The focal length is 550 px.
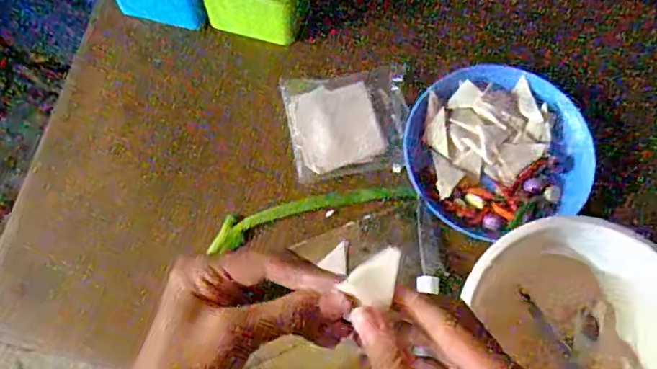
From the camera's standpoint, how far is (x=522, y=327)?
1.995 feet

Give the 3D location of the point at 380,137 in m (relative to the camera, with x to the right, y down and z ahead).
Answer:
(0.065, -0.059, 0.691)

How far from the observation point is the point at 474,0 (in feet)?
2.245

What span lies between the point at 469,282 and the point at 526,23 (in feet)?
1.115

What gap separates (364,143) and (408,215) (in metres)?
0.111

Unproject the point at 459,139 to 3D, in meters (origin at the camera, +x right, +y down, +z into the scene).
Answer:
(0.160, -0.055, 0.670)

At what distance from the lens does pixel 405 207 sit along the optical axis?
2.113 ft

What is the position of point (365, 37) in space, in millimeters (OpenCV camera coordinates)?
(47, -188, 700)

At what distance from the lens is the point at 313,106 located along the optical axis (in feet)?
2.282

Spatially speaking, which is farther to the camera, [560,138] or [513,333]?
[560,138]

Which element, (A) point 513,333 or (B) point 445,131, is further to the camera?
(B) point 445,131

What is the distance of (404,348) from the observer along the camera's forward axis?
0.255m

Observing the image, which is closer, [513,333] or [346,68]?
[513,333]

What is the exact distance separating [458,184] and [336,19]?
0.257 meters

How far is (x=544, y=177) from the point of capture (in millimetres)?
660

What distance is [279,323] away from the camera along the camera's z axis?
27.1 cm

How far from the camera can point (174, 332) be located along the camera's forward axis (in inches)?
10.48

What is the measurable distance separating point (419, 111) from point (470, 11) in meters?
0.143

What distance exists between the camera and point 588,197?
0.641 metres

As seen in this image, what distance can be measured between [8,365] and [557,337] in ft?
4.406
